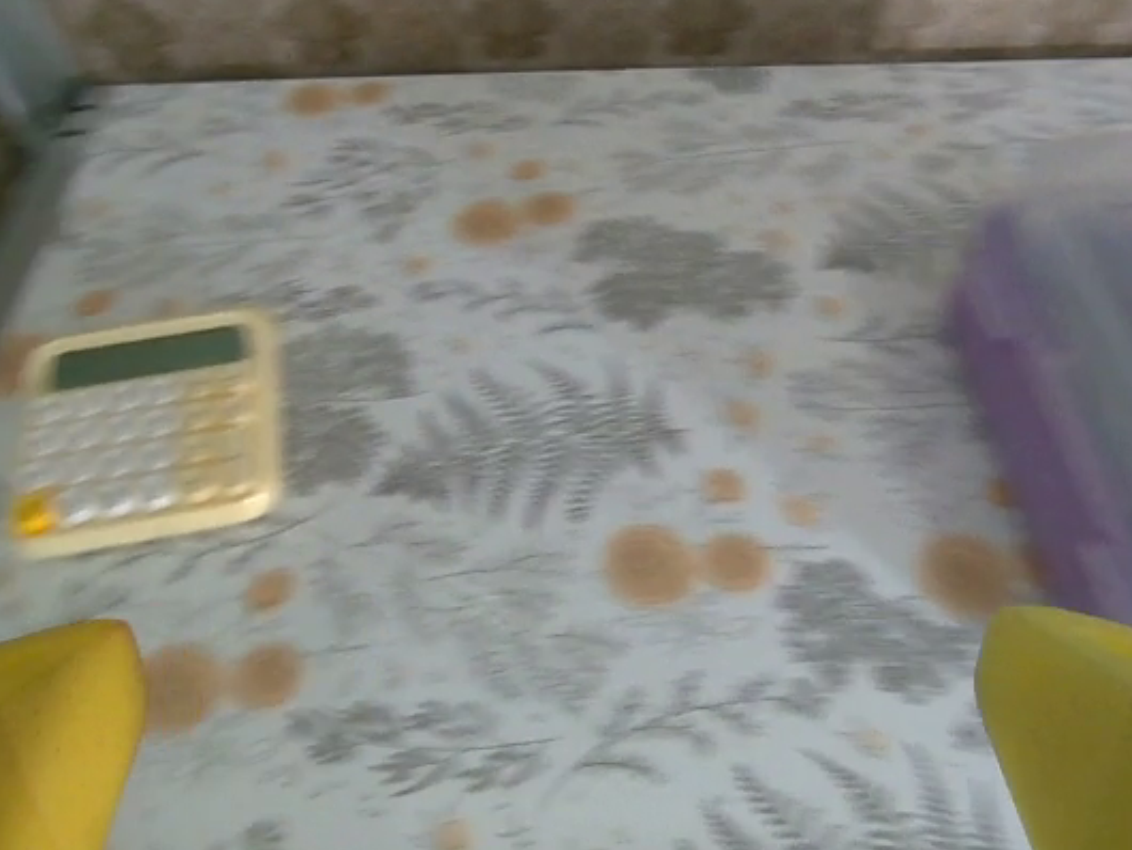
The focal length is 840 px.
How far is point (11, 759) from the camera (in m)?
0.07
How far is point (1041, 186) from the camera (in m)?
0.40
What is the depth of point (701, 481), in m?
0.41
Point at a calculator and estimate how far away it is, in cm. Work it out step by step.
Location: (150, 430)
Opposite edges: (14, 454), (280, 410)
Size in the image = √((280 - 14)² + (454 - 410)²) = 270 px
Real size ≈ 12.7 cm
Distance = focal length · real size / size in the image = 840 · 12.7 / 270 = 39.5 cm
